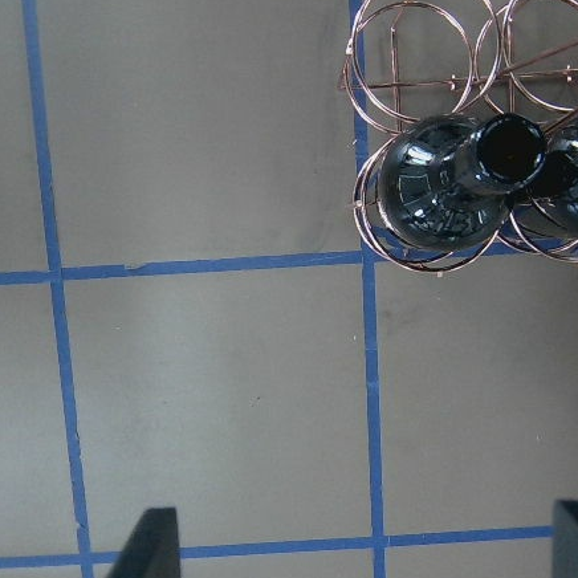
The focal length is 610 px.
Does the basket @ (419, 40) appear on the right-hand side relative to the gripper? Yes or no? Answer: Yes
if the hand moves 20 cm straight ahead, does it still fall short of the basket @ (419, 40)
Yes or no? Answer: Yes
